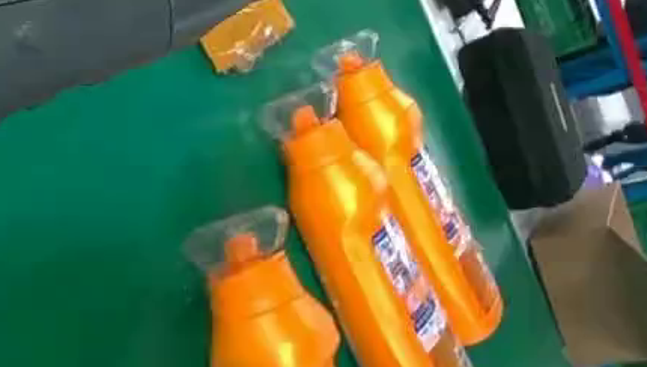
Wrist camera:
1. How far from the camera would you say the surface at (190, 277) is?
16.4 in.
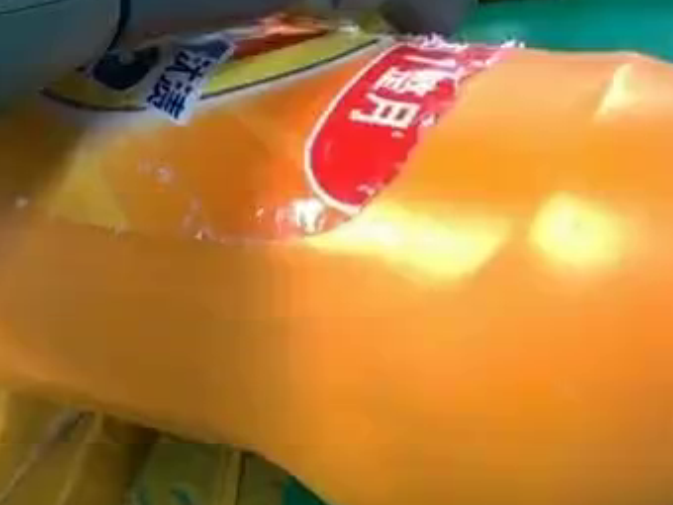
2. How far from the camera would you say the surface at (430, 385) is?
3.8 in.
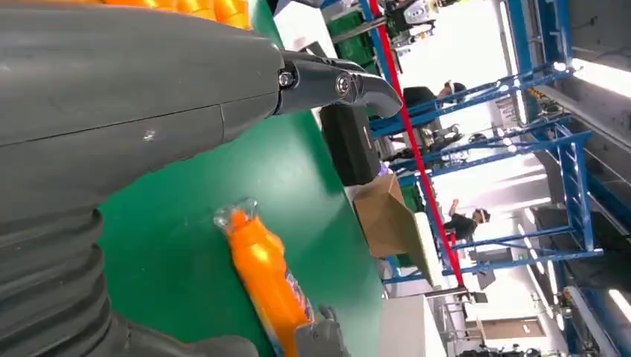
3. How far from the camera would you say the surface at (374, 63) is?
92.2 in.
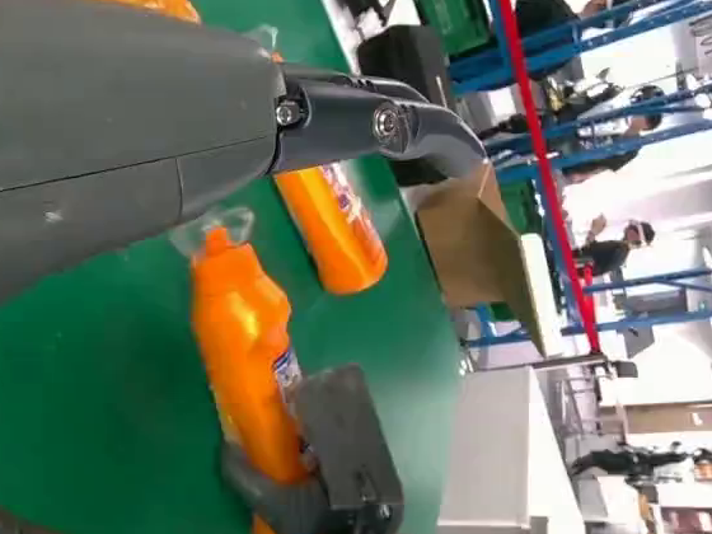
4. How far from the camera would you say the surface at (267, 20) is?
25.4 in.
